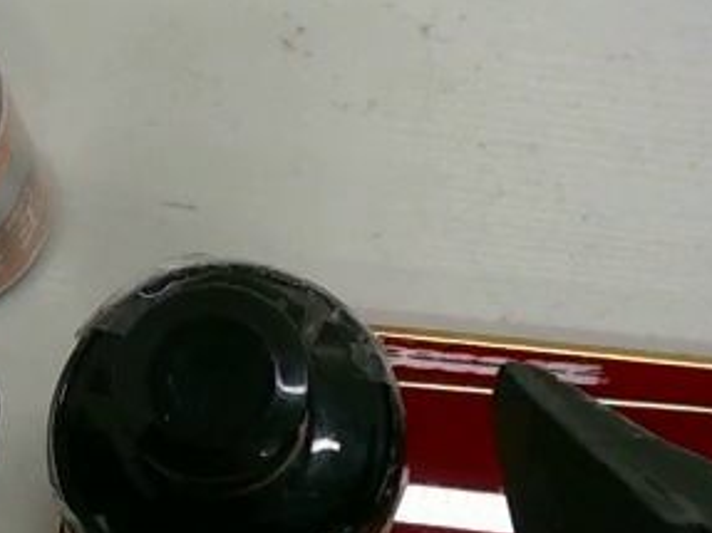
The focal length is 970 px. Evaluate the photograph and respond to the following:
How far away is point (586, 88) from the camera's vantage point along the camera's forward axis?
0.314 m

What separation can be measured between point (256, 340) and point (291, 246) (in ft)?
0.540

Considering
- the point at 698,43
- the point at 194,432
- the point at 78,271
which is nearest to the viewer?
the point at 194,432

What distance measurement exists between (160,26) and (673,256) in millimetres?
173

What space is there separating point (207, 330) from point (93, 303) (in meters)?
0.161

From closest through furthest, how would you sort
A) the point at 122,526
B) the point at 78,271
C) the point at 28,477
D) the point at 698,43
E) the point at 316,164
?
the point at 122,526 → the point at 28,477 → the point at 78,271 → the point at 316,164 → the point at 698,43

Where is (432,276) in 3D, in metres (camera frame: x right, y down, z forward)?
(0.022, 0.003, 0.285)

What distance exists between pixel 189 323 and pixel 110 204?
0.172 metres

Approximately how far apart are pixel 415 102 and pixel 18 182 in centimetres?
12.7

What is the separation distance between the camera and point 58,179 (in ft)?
0.928

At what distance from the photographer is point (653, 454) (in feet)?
0.345

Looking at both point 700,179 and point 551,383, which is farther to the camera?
point 700,179

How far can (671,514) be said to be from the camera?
3.51 inches

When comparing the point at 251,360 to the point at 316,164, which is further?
the point at 316,164

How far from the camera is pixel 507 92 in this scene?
0.311m

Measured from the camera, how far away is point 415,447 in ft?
0.865

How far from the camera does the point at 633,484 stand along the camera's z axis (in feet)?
0.318

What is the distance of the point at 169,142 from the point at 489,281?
0.342ft

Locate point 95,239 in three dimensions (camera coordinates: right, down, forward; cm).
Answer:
(-7.6, -0.8, 27.8)

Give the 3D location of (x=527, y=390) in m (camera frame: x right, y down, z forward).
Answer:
(0.023, 0.017, 0.137)

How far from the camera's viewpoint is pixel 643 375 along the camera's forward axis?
0.266m

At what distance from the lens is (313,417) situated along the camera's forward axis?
143mm

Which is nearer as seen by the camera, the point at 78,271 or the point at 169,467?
the point at 169,467
